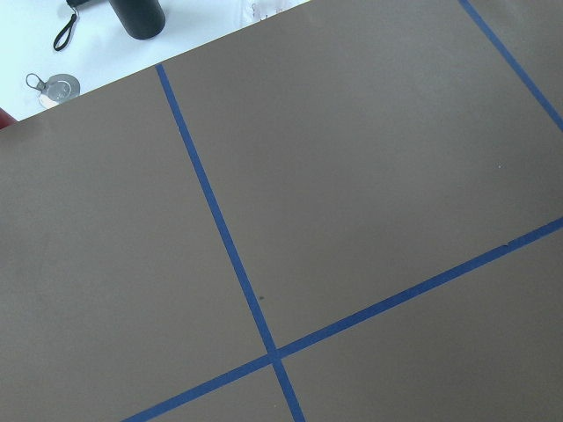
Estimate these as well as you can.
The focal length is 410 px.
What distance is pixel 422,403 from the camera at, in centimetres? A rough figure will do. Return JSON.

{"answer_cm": 39}

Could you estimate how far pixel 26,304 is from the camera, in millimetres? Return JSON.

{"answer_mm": 461}

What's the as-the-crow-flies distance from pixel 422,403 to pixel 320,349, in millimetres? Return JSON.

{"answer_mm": 109}

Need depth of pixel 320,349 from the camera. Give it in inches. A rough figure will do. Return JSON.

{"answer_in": 16}

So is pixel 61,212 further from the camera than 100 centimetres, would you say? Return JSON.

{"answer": false}

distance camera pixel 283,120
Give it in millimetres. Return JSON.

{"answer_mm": 506}

